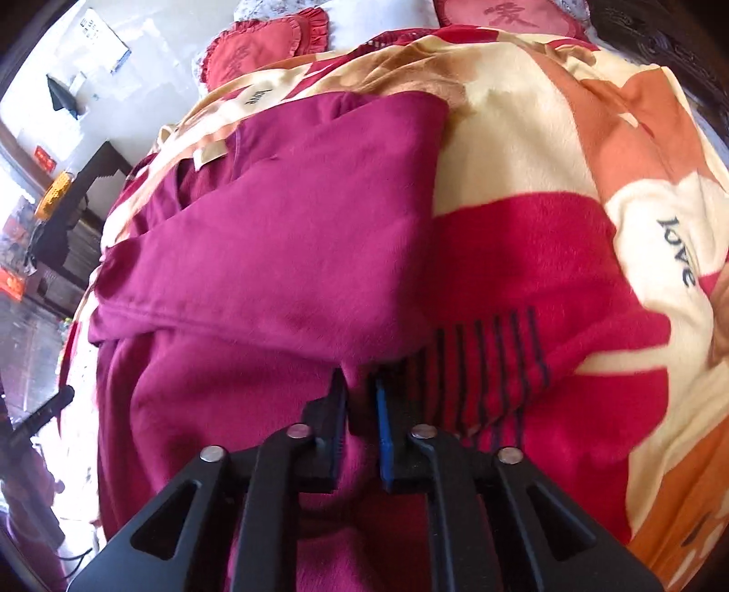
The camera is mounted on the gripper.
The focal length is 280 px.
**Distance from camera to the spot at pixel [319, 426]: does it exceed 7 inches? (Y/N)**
N.

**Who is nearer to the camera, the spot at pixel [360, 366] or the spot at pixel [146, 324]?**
The spot at pixel [360, 366].

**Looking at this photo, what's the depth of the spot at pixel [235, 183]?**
7.2 inches.

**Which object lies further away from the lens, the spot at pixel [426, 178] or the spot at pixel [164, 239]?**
The spot at pixel [164, 239].

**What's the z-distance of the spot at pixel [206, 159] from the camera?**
8.5 inches.

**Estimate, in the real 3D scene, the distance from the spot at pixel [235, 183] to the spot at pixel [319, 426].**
7.3 inches.

